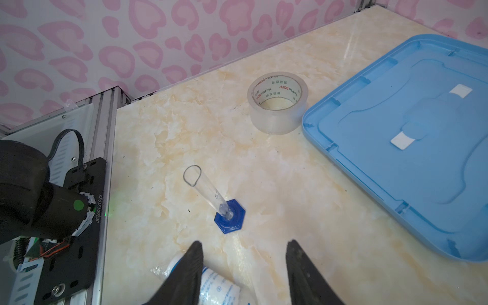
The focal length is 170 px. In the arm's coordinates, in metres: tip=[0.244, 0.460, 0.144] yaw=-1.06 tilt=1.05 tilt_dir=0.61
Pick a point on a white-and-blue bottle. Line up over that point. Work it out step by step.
White-and-blue bottle: pixel (219, 285)
Where the gripper would land: (260, 261)
Error right in the picture ≈ -0.041 m
Error up in the picture ≈ -0.020 m
Picture right, in the arm's axes = (cos(yaw), sin(yaw)) = (cos(-1.06), sin(-1.06)) = (0.489, -0.872)
Picture up, in the arm's axes = (-sin(yaw), cos(yaw)) = (0.872, 0.489)
Move = error right * picture right + error up * picture up = -0.041 * (0.489, -0.872) + (-0.020) * (0.872, 0.489) = (-0.037, 0.026) m
New position = tip + move = (0.244, 0.460) + (-0.037, 0.026) = (0.207, 0.486) m
Length of the move = sqrt((-0.037)^2 + 0.026^2) = 0.045 m
Lined up already (within 0.02 m)? 0.045 >= 0.02, so no
